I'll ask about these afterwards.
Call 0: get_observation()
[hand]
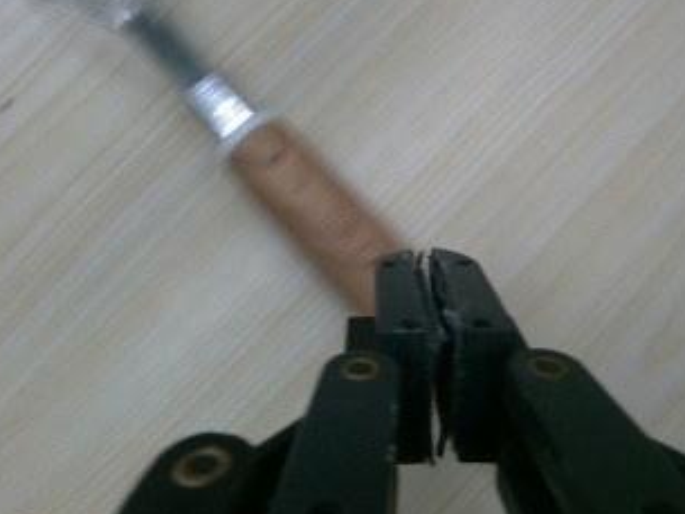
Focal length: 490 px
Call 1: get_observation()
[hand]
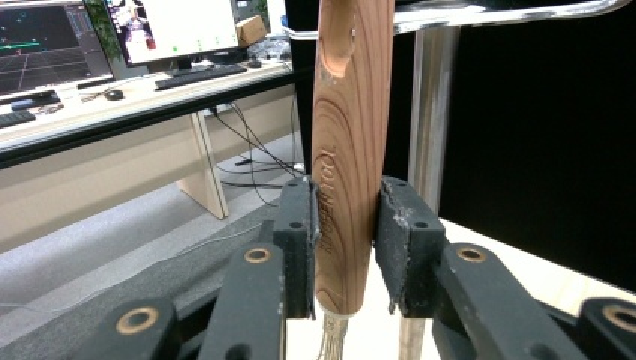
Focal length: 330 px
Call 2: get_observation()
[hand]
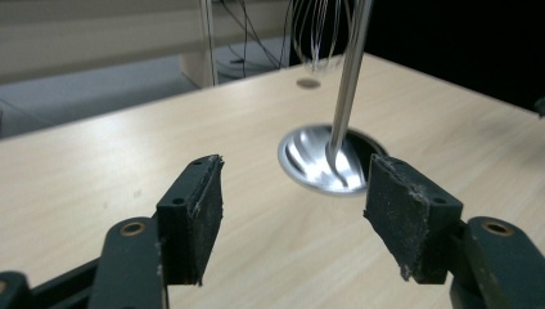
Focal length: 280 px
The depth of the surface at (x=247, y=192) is 11.9 in.
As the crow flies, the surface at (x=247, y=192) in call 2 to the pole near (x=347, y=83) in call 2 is 6.3 in.
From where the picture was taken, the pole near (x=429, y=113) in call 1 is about 5.7 in away.
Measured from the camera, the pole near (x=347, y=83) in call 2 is 11.7 in away.
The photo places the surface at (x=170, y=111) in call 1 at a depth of 35.1 in.
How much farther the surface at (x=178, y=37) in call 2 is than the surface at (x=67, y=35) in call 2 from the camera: 10.5 in.
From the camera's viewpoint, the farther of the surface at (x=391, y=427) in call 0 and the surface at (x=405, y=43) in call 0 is the surface at (x=405, y=43) in call 0.
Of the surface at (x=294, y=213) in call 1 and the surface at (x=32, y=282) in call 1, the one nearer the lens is the surface at (x=294, y=213) in call 1.
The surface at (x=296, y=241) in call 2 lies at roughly 10.0 in from the camera.
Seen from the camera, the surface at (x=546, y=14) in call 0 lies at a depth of 6.2 in.
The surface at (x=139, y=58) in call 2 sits 51.8 in from the camera.
